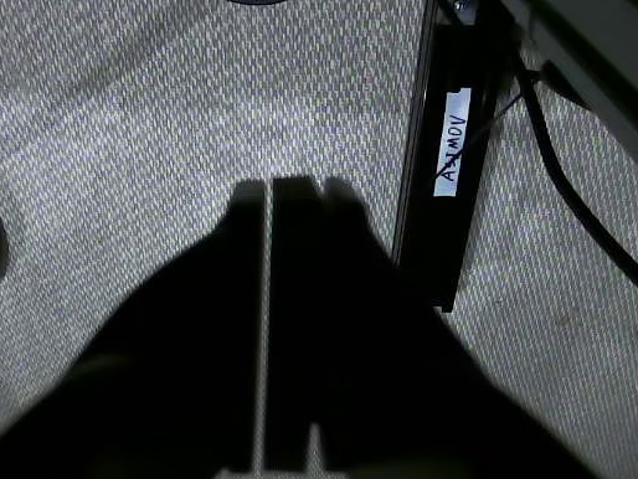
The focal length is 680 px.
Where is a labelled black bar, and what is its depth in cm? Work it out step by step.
Location: (448, 171)
Edges: (405, 141), (486, 157)
Apparent size = sqrt((486 - 405)**2 + (157 - 141)**2) = 83 px
Actual size ~ 10.8 cm
Distance = focal length * actual size / apparent size = 680 * 10.8 / 83 = 88.5 cm
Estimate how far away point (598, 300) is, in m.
1.022
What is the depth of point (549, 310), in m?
1.033
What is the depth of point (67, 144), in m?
1.001
